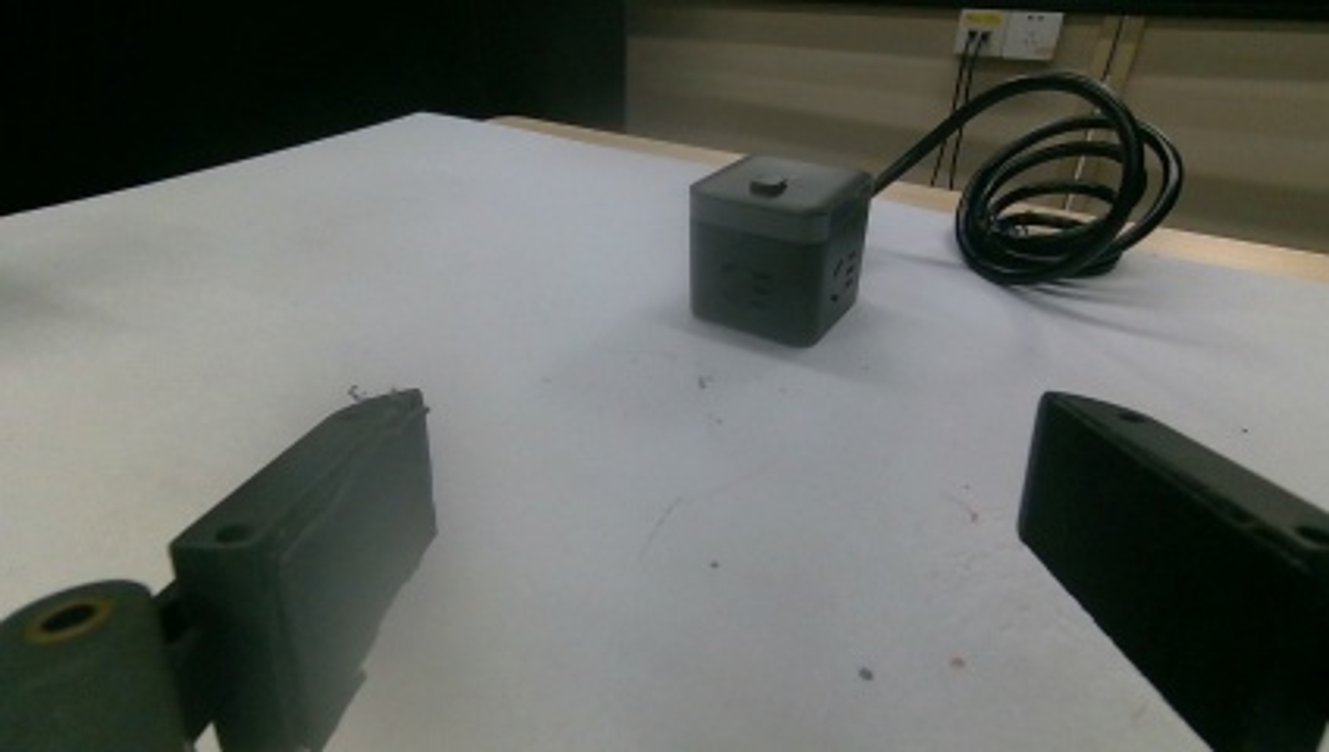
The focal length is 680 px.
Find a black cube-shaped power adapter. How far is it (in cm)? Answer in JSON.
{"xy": [778, 208], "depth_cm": 24.9}
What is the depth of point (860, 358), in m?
0.27
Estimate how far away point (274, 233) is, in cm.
39.4
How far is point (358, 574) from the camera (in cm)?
7.3
